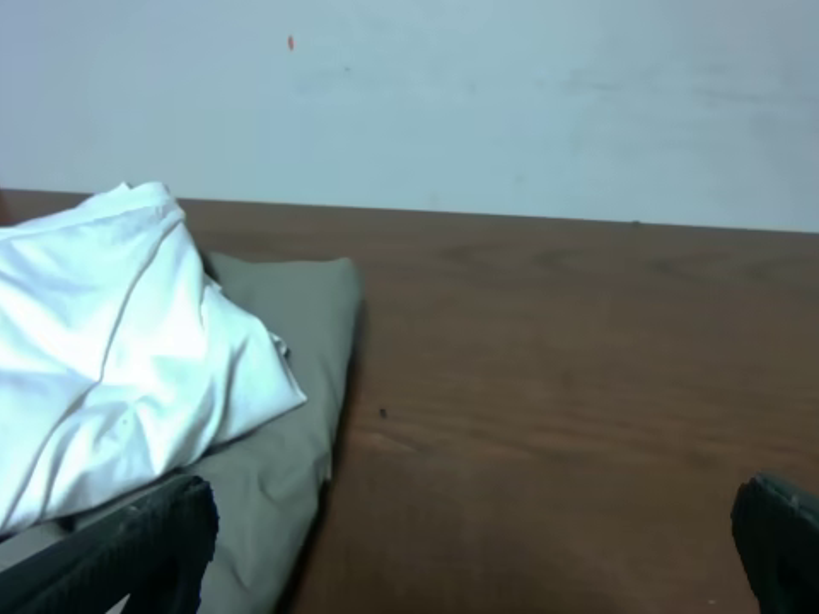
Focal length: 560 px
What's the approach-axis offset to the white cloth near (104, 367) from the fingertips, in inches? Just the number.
5.6
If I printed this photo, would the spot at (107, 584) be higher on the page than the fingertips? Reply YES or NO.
NO.
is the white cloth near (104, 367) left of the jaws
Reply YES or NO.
YES.
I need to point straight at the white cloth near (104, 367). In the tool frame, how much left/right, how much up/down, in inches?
6.7 to the left and 2.4 down
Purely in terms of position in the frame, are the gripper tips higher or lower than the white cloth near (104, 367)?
Lower.
